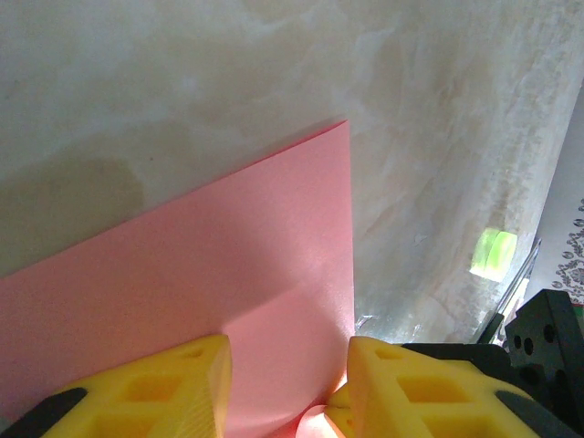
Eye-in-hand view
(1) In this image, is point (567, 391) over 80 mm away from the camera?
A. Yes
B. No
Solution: A. Yes
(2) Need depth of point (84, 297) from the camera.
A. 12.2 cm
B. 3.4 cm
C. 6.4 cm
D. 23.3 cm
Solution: C. 6.4 cm
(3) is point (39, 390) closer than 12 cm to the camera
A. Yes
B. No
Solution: A. Yes
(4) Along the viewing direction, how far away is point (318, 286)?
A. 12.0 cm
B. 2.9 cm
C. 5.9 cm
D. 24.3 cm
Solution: A. 12.0 cm
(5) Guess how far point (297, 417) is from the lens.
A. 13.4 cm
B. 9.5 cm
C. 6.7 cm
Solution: A. 13.4 cm
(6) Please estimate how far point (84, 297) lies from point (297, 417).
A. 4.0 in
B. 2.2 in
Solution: A. 4.0 in
